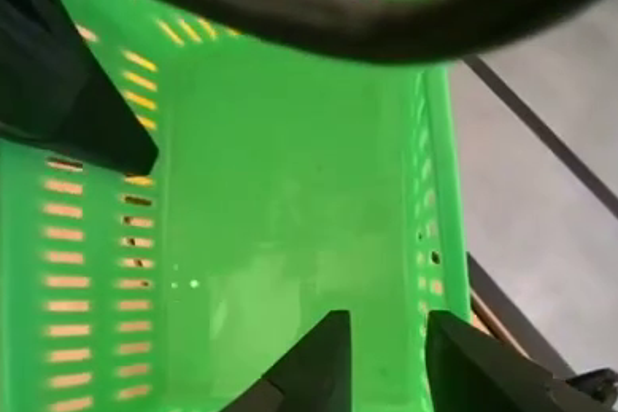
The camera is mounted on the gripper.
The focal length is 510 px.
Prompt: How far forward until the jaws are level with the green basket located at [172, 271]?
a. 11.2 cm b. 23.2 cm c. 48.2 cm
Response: a

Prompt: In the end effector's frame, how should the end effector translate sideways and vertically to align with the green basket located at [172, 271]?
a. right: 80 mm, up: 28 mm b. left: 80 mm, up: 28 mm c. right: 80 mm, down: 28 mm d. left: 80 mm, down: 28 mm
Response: d

